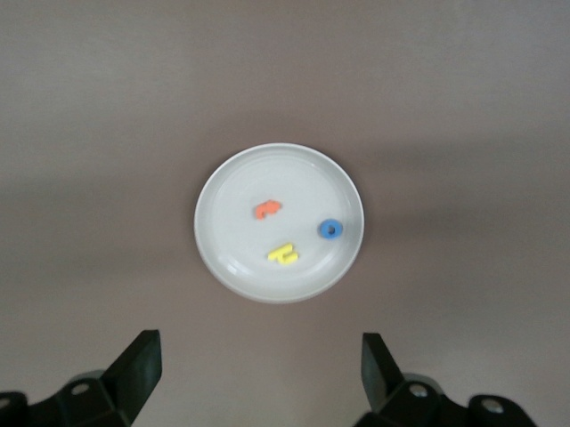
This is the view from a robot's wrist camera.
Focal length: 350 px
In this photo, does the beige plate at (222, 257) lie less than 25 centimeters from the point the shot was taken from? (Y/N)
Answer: N
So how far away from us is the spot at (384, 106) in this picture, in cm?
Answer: Estimated at 38.8 centimeters.
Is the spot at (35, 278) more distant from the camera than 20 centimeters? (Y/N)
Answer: Y
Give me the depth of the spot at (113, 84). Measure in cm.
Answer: About 37.1 centimeters.
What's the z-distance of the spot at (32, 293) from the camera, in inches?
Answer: It's about 17.6 inches away.
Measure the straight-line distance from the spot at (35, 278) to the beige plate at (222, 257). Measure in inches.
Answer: Close to 9.7 inches.
